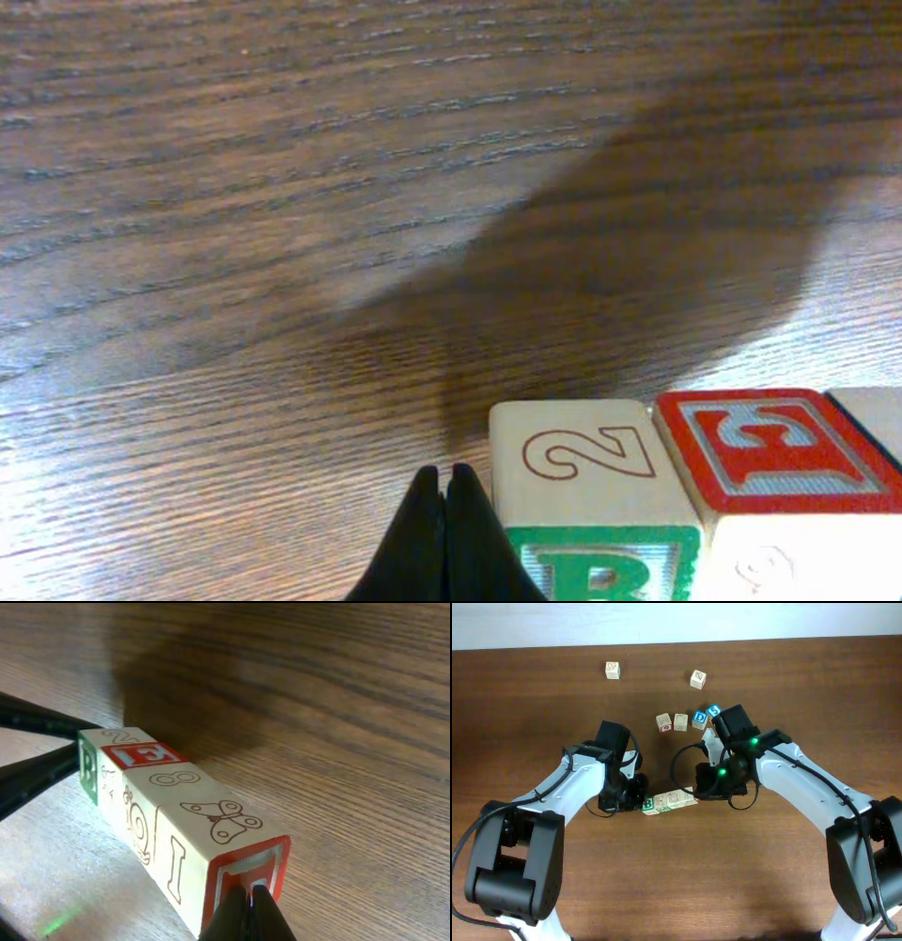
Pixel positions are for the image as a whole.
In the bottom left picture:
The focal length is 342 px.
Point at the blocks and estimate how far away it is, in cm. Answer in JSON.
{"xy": [187, 824], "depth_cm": 9.8}
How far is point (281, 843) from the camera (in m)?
0.099
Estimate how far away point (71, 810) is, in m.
0.242
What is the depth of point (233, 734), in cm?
15.7
